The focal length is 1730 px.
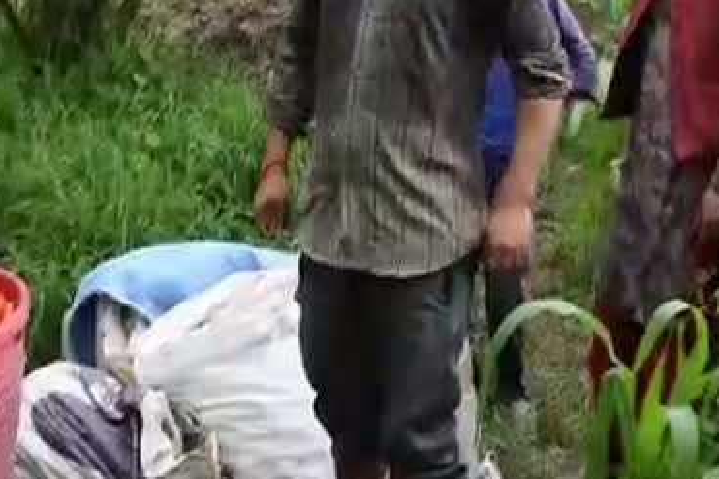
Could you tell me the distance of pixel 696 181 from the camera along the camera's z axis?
322cm

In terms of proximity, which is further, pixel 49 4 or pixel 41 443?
pixel 49 4

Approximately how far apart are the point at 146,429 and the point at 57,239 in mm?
1259

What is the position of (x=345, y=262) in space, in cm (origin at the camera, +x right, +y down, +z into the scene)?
(-2, 4, 285)

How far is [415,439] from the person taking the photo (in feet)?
9.46

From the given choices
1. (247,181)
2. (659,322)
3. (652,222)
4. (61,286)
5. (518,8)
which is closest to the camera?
(659,322)

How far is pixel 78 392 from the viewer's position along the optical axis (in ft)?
11.3

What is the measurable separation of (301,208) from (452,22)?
0.45 metres

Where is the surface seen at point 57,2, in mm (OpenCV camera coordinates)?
(-1023, -802, 5802)

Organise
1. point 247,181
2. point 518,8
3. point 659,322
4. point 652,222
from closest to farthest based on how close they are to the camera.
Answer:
point 659,322, point 518,8, point 652,222, point 247,181

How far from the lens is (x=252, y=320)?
3557 millimetres

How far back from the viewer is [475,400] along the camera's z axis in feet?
10.4

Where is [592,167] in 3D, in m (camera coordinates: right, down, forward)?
(0.65, -0.20, 4.91)

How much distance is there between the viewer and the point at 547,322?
4550 millimetres

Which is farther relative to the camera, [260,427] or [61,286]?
[61,286]

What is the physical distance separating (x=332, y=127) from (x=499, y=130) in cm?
100

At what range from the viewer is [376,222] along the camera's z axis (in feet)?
9.25

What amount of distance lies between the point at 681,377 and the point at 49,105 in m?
3.40

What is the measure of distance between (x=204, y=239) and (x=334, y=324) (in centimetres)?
173

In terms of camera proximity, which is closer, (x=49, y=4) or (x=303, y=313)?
(x=303, y=313)

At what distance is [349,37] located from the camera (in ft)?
9.22

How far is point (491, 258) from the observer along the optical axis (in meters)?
2.90

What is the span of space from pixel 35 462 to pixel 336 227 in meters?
0.89
